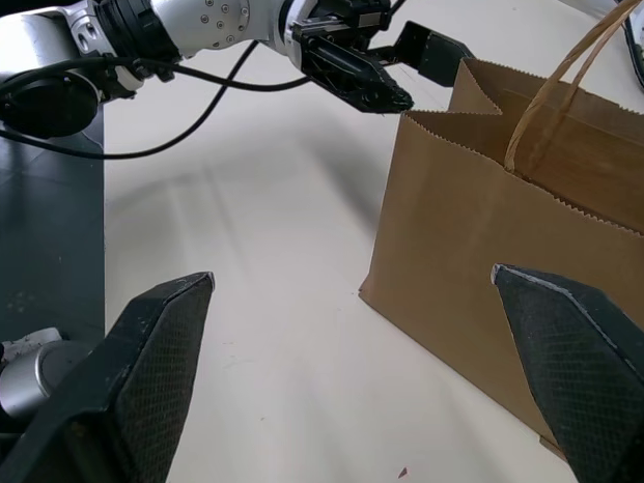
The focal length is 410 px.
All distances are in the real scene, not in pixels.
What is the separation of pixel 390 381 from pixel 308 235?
0.447 feet

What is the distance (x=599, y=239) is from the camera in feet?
0.486

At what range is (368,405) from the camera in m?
0.260

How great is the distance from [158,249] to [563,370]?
1.057 ft

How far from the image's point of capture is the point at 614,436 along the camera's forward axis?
0.207 ft

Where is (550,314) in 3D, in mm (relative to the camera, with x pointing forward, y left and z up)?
(80, -45, -14)

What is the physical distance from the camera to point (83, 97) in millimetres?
265

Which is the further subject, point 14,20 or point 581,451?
point 14,20

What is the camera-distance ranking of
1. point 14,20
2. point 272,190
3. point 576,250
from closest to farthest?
point 576,250 → point 14,20 → point 272,190

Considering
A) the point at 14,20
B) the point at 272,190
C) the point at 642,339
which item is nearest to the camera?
the point at 642,339

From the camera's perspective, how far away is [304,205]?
0.366 metres

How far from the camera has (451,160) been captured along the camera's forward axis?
17.8 cm

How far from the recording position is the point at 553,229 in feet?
0.522

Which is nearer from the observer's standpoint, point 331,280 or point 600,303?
point 600,303

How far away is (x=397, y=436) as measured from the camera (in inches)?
9.77

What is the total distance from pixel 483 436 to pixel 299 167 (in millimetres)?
268

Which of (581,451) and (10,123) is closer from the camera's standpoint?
(581,451)

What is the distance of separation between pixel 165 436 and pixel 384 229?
0.618ft

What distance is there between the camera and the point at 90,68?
0.863 ft

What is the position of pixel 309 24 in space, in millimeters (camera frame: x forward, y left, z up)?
(246, 8, 133)

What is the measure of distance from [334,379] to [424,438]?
0.215 feet

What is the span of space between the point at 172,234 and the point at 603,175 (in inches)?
12.52

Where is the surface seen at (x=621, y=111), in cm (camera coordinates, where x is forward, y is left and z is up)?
(23.0, -16.9, 7.4)
